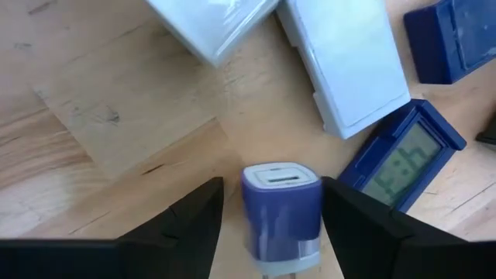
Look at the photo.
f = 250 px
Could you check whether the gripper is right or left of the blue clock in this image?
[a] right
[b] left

b

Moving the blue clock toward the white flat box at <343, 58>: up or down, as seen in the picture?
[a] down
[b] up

b

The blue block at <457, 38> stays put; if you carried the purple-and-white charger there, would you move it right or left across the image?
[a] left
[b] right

b

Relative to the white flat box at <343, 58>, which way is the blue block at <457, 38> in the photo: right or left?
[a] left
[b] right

b

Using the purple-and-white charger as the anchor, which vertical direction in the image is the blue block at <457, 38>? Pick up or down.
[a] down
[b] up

b

